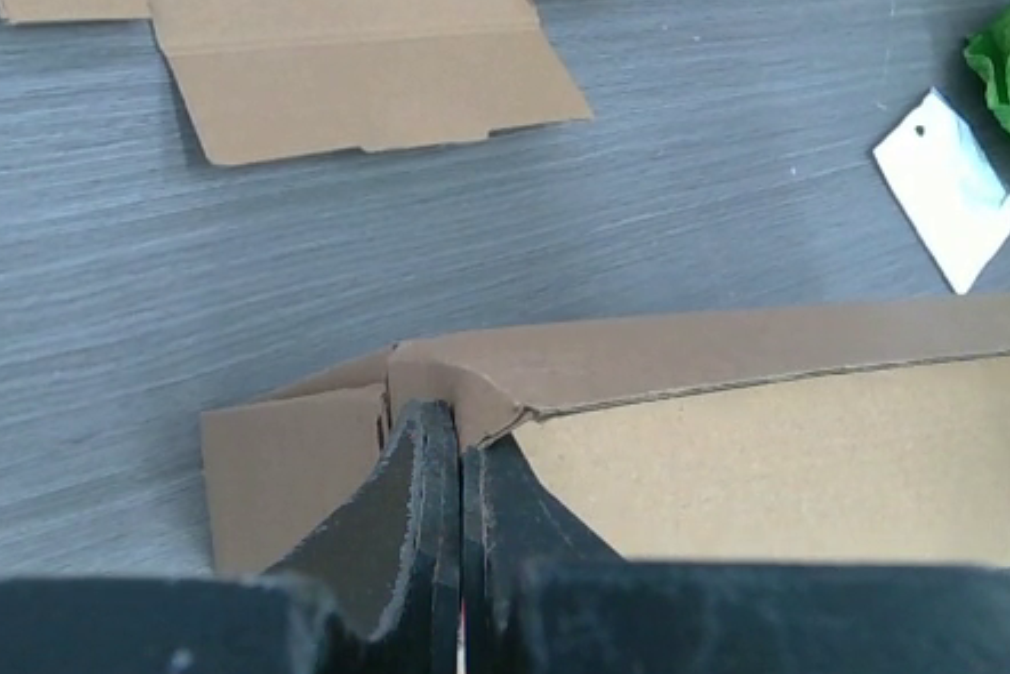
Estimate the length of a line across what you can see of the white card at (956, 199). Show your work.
Physical size ≈ 10.5 cm
Edges: (905, 119), (992, 256)
Size in pixels = √((992 − 905)² + (256 − 119)²) = 162 px
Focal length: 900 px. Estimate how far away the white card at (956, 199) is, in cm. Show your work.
Distance = focal length × physical size ÷ size in pixels = 900 × 10.5 ÷ 162 = 58.3 cm
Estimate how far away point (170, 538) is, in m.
0.318
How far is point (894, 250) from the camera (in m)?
0.525
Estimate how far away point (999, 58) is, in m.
0.564
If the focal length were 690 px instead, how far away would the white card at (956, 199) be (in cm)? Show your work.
Distance = focal length × physical size ÷ size in pixels = 690 × 10.5 ÷ 162 = 44.7 cm
